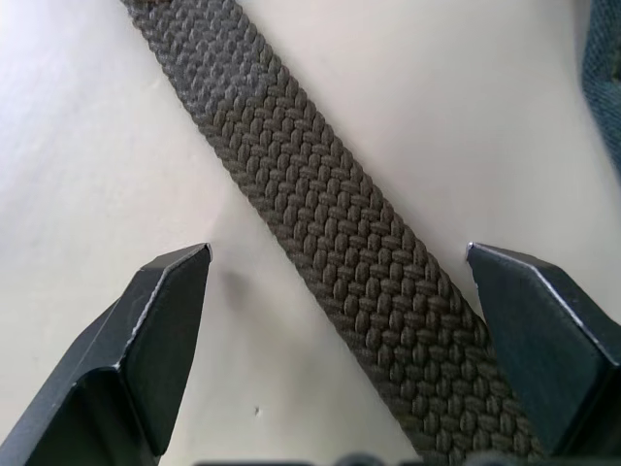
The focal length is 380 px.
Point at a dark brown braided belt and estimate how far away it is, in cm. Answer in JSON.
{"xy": [408, 325], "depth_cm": 9.1}
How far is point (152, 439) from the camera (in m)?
0.063
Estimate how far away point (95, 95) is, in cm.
12.6
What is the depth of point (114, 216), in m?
0.114
